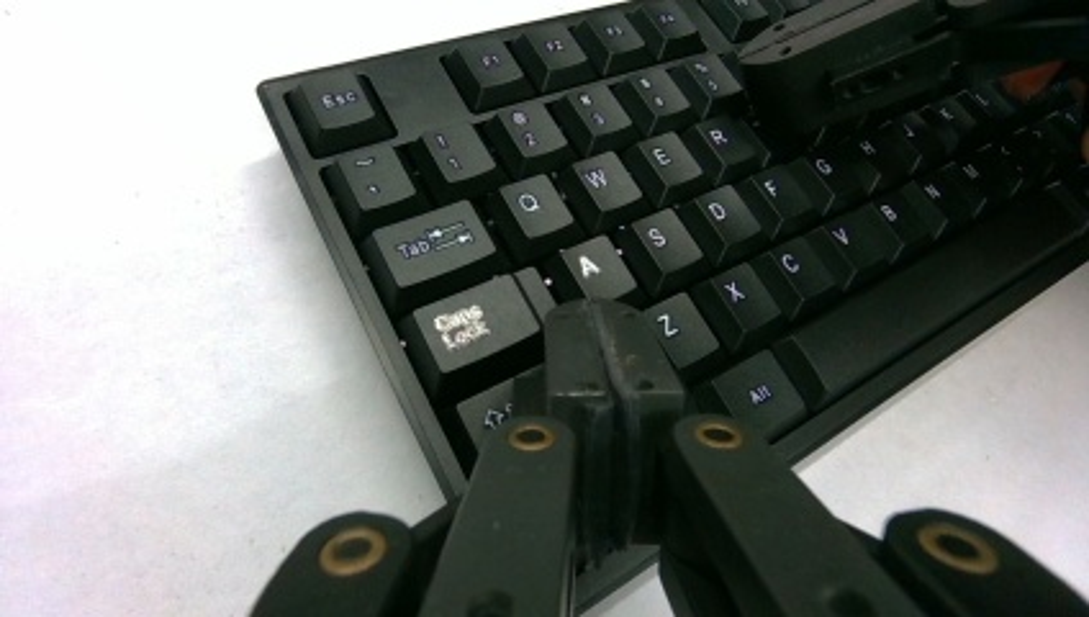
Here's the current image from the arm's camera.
Looking through the camera, the keyboard is about 0.13 meters away.
